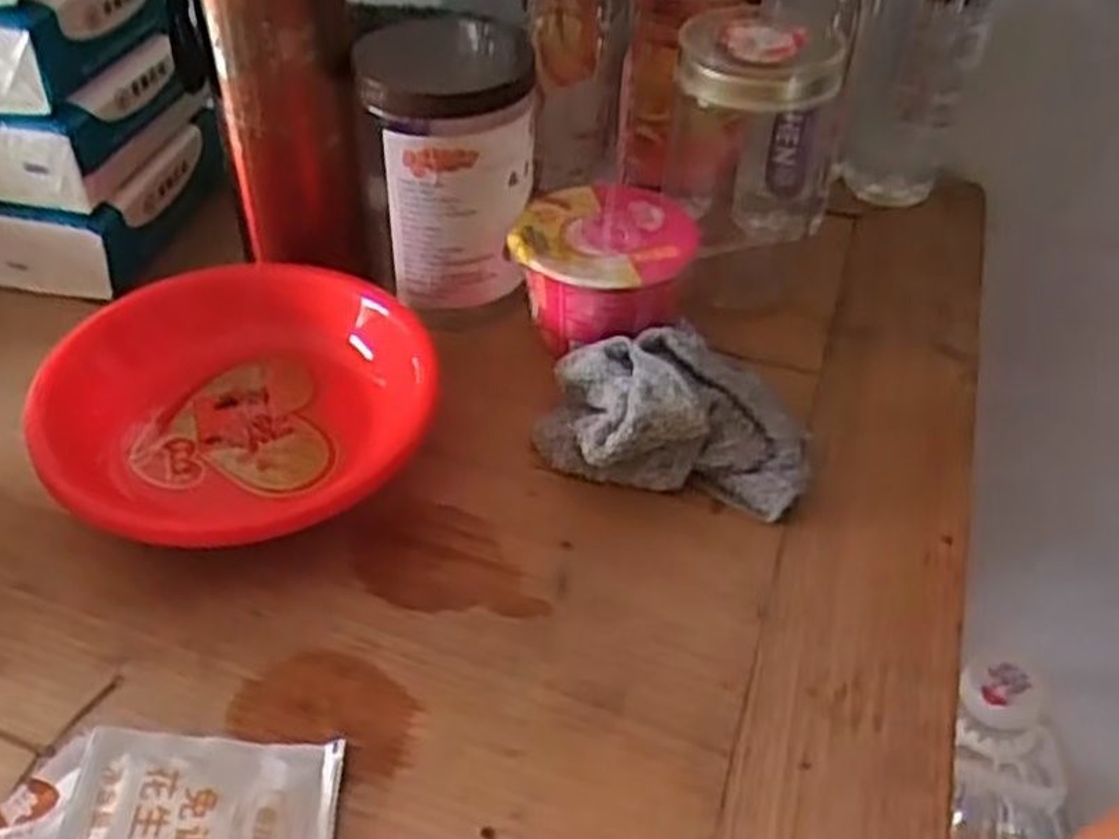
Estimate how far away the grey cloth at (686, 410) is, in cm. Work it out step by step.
Endpoints: (537, 421), (807, 483)
Real size ≈ 13.8 cm
Size in the image = √((807 - 537)² + (483 - 421)²) = 277 px
Focal length ≈ 1060 px
Distance = focal length · real size / size in the image = 1060 · 13.8 / 277 = 52.8 cm
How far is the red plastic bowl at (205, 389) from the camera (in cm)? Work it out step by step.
Endpoints: (22, 436), (440, 376)
Real size ≈ 21.1 cm
Size in the image = √((440 - 22)² + (436 - 376)²) = 422 px
Distance = focal length · real size / size in the image = 1060 · 21.1 / 422 = 53.0 cm
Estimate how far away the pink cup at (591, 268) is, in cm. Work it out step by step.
Endpoints: (505, 244), (700, 244)
Real size ≈ 11.0 cm
Size in the image = 700 - 505 = 195 px
Distance = focal length · real size / size in the image = 1060 · 11.0 / 195 = 59.8 cm
